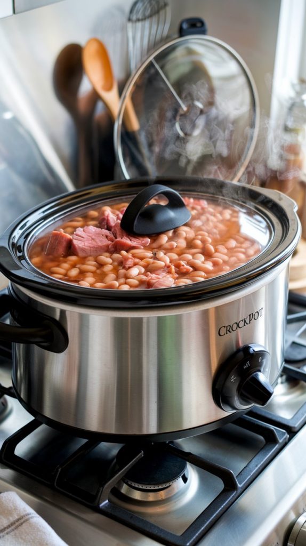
Please report the distance between the lens and the glass lid @ column 149, row 241. Measure in m.
about 1.11 m
What's the camera's distance to the gas burner @ column 152, row 473 (m)?
about 1.08 m
Let me know the depth of the spot at pixel column 14, row 100. Measure in m.
about 1.32 m
What's the spatial distance between the gas burner @ column 152, row 473 and the second glass lid @ column 188, row 112 (m)?
about 0.57 m
Depth of the spot at pixel column 211, row 81 minus depth of the pink ham piece @ column 91, row 241 (m)?
about 0.35 m
What's the distance between the wooden spoon @ column 75, row 105 and the spot at pixel column 211, row 81 (m)?
about 0.21 m
Quick one: depth of the second glass lid @ column 188, row 112 (m)?
about 1.42 m
